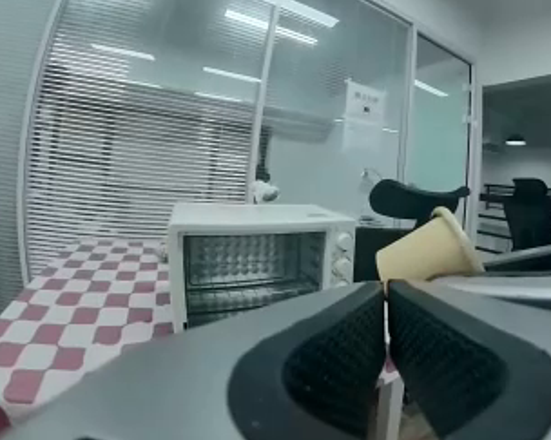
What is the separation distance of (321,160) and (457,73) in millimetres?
1655

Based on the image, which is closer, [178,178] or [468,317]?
[468,317]

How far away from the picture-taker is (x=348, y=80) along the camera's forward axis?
1474mm

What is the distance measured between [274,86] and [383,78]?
0.781 m

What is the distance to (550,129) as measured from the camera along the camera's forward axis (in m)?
3.436

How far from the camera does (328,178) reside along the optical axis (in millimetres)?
1579

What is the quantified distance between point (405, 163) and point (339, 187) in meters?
0.542

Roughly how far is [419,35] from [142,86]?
1930mm

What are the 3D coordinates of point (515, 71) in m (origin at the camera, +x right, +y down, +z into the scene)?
(2.031, -1.218, 1.493)

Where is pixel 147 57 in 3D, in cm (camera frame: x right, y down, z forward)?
(-64.1, -69.3, 115.3)

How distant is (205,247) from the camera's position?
2.702ft

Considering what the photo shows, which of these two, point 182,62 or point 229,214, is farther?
point 182,62

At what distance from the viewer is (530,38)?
4.256 feet

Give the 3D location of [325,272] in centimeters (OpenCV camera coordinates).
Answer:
(11.3, 12.7, 66.6)

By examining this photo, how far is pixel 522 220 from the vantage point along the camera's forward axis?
1.500 meters

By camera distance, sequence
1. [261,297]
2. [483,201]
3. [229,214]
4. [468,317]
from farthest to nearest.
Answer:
[483,201]
[261,297]
[229,214]
[468,317]

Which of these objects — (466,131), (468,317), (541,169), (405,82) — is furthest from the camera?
(541,169)

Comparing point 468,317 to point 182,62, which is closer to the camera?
point 468,317

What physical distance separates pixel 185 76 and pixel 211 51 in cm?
17.7

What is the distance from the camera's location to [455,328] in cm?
6.8

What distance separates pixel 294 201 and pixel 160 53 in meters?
1.005

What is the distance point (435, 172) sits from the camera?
1.907 m

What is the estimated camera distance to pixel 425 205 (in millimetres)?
742
